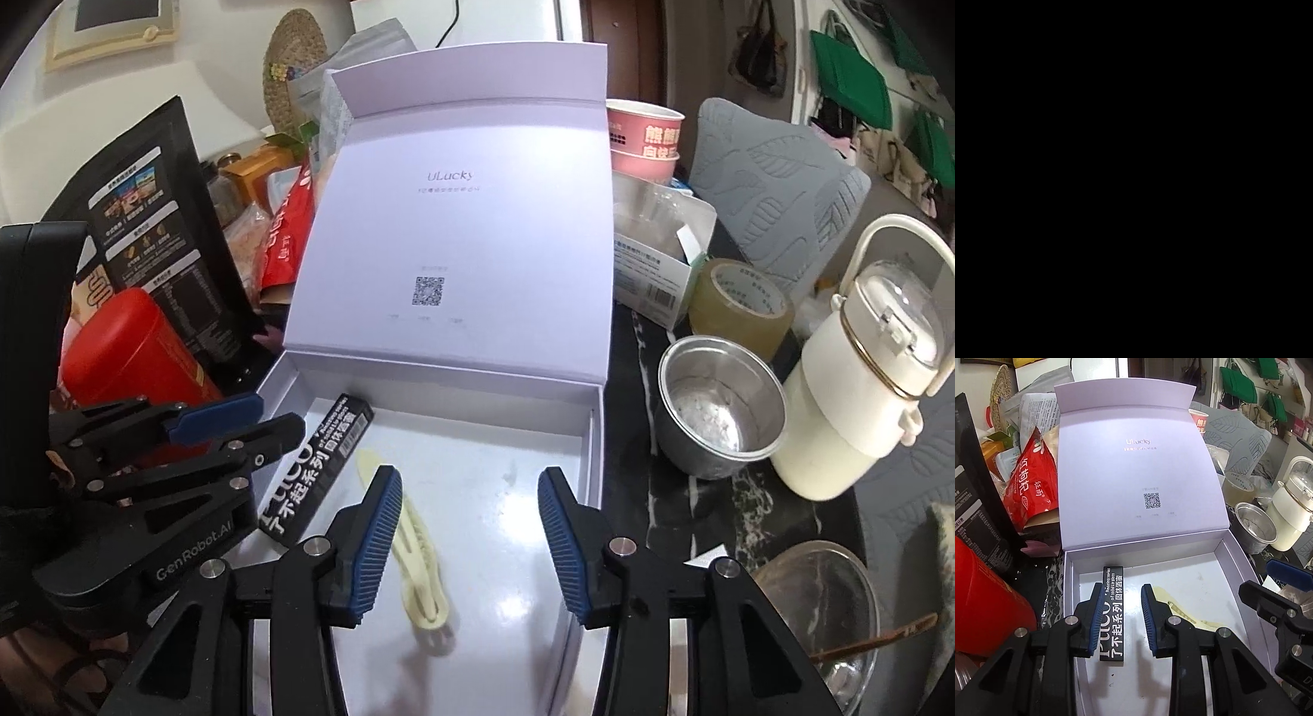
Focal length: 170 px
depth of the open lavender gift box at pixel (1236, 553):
19.8 cm
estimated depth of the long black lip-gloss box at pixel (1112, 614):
16.9 cm
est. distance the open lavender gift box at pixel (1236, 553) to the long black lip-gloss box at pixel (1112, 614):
17.6 cm
